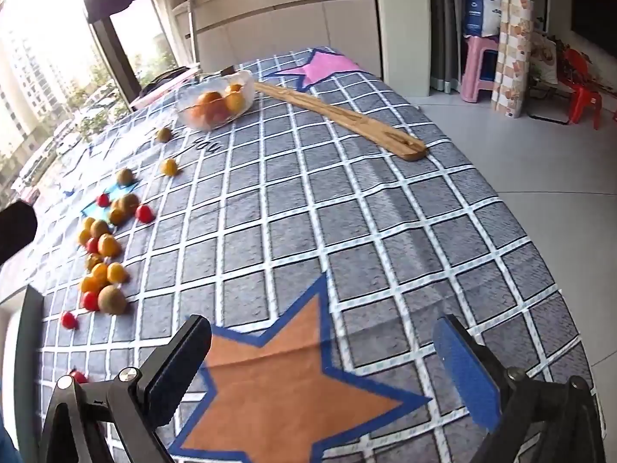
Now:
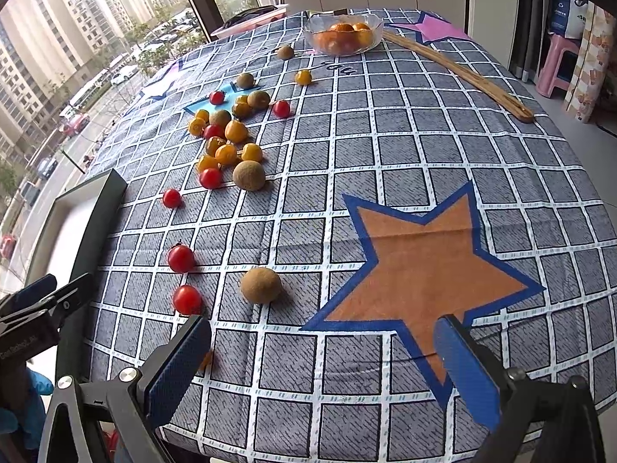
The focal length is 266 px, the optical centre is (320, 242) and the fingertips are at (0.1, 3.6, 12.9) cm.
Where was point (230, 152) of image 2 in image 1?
[101, 273]
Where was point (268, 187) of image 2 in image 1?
[130, 310]
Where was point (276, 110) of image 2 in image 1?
[139, 216]
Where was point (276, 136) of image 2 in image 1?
[139, 247]
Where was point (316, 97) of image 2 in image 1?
[177, 191]
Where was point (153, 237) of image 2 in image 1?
[63, 357]
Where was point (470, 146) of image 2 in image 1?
[330, 221]
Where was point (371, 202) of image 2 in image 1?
[210, 323]
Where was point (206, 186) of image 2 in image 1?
[88, 309]
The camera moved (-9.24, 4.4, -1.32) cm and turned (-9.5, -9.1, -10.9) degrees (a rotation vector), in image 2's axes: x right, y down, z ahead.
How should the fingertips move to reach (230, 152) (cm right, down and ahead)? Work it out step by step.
Match in image 1: (101, 273)
Lens distortion: too large to triangulate
Depth ~ 23.5 cm
Right of the camera ~ -8.7 cm
Down from the camera ~ -8.6 cm
From the fingertips = (right, down, depth) - fingertips = (-8.7, -8.6, 23.5) - (0.1, 3.6, 12.9) = (-8.8, -12.2, 10.6) cm
Would the fingertips close on that exact spot? no
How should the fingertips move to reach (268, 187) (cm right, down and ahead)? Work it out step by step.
Match in image 1: (130, 310)
Lens distortion: too large to triangulate
Depth ~ 22.0 cm
Right of the camera ~ -4.5 cm
Down from the camera ~ -4.6 cm
From the fingertips = (right, down, depth) - fingertips = (-4.5, -4.6, 22.0) - (0.1, 3.6, 12.9) = (-4.6, -8.2, 9.1) cm
Would the fingertips close on that exact spot? no
